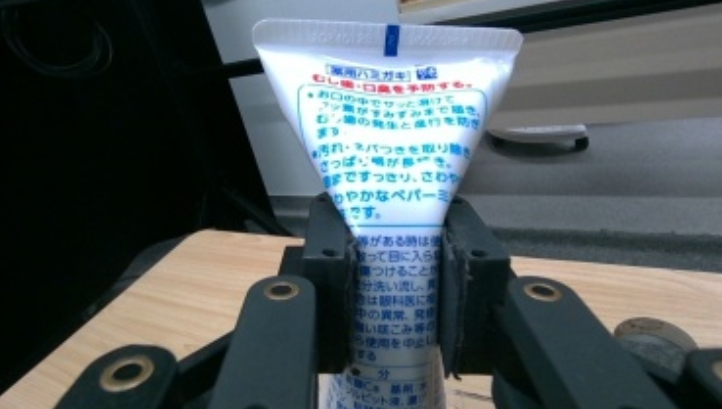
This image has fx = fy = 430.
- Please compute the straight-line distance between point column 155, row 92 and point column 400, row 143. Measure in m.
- Around 1.270m
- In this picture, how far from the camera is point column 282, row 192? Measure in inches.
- Around 63.3in
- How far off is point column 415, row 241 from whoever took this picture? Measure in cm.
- Around 8.9cm
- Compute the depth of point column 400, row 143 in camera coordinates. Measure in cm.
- Around 9.3cm
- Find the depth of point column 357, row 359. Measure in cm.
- Around 8.9cm
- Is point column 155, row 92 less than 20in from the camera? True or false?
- False
